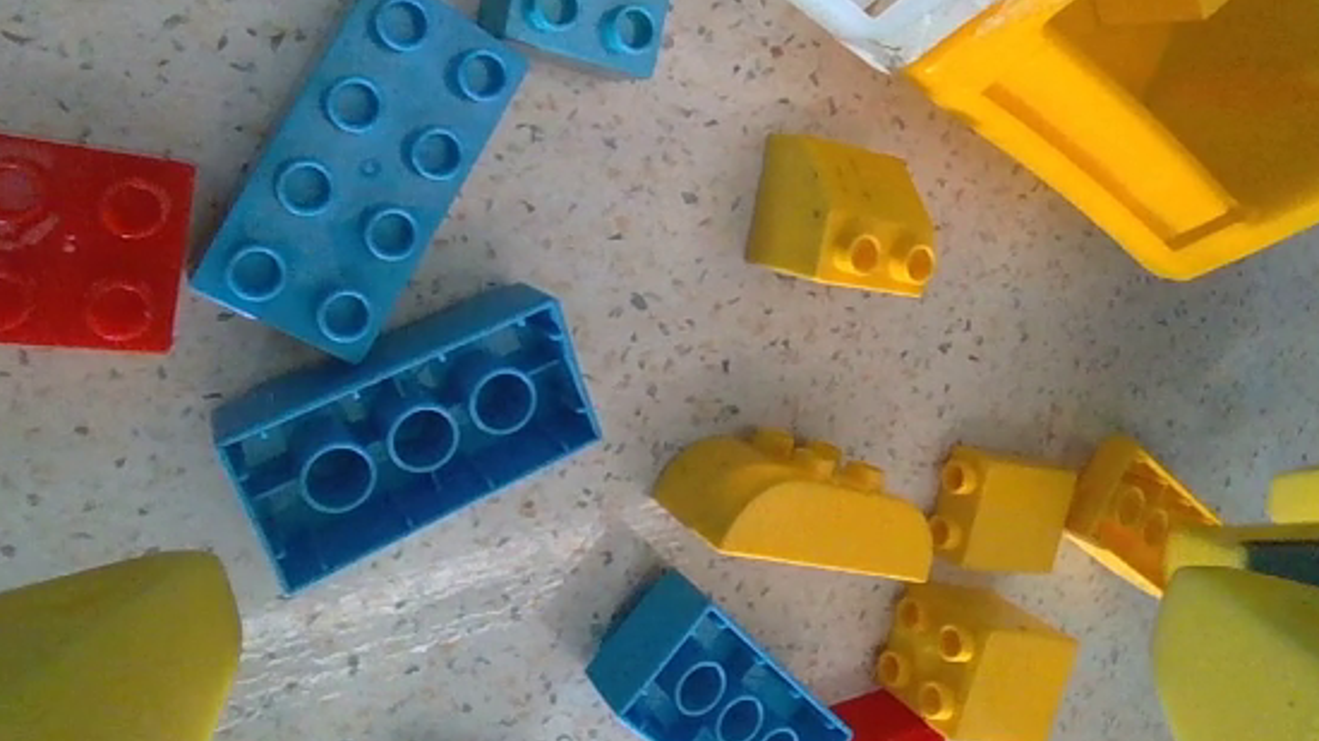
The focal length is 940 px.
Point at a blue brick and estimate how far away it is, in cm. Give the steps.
Location: (346, 197)
Edge pixels: (273, 325), (451, 10)
Span in the image = sqrt((451 - 273)**2 + (325 - 10)**2) = 362 px
Actual span ~ 6.2 cm
Depth = focal length * actual span / span in the image = 940 * 6.2 / 362 = 16.1 cm
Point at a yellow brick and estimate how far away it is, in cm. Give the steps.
Location: (984, 670)
Edge pixels: (890, 637), (1060, 698)
Span in the image = sqrt((1060 - 890)**2 + (698 - 637)**2) = 181 px
Actual span ~ 4.8 cm
Depth = focal length * actual span / span in the image = 940 * 4.8 / 181 = 24.9 cm
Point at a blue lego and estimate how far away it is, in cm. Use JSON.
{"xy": [682, 675], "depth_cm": 20.7}
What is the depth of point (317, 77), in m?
0.156
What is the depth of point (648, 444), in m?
0.219
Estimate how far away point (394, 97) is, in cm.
16.2
